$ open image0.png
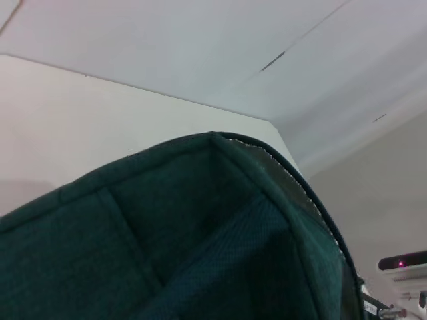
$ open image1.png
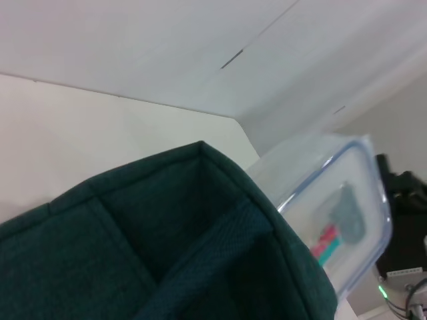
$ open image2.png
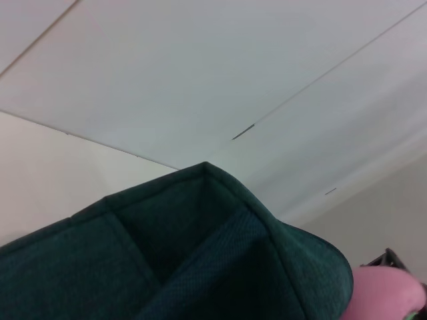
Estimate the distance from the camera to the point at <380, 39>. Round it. Looking through the camera, the point at <380, 39> is about 57 cm away.
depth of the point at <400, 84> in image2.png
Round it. The z-distance from the camera to the point at <400, 84> in image2.png is 76 cm.
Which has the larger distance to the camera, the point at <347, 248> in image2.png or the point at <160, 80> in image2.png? When the point at <347, 248> in image2.png and the point at <160, 80> in image2.png are compared by camera distance, the farther is the point at <347, 248> in image2.png.
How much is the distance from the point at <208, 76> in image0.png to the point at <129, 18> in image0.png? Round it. The Euclidean distance from the point at <208, 76> in image0.png to the point at <129, 18> in image0.png measures 19 cm.
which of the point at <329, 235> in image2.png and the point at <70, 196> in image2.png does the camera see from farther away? Measured from the camera, the farther of the point at <329, 235> in image2.png and the point at <70, 196> in image2.png is the point at <329, 235> in image2.png.
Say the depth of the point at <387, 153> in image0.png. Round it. The range from the camera to the point at <387, 153> in image0.png is 148 cm.
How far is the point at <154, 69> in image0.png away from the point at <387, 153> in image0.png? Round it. distance from the point at <154, 69> in image0.png to the point at <387, 153> in image0.png is roughly 120 cm
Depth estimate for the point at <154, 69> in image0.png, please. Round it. The z-distance from the camera to the point at <154, 69> in image0.png is 51 cm.
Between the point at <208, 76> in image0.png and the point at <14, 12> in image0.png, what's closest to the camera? Comparing the point at <208, 76> in image0.png with the point at <14, 12> in image0.png, the nearer to the camera is the point at <14, 12> in image0.png.
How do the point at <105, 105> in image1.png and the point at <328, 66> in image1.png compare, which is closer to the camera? In the comparison between the point at <105, 105> in image1.png and the point at <328, 66> in image1.png, the closer to the camera is the point at <105, 105> in image1.png.
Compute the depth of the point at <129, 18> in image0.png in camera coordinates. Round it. The point at <129, 18> in image0.png lies at roughly 41 cm from the camera.
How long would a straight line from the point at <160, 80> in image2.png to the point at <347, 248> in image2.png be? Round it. A straight line from the point at <160, 80> in image2.png to the point at <347, 248> in image2.png would be 129 cm long.
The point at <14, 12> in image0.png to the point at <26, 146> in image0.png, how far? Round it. From the point at <14, 12> in image0.png to the point at <26, 146> in image0.png it is 11 cm.
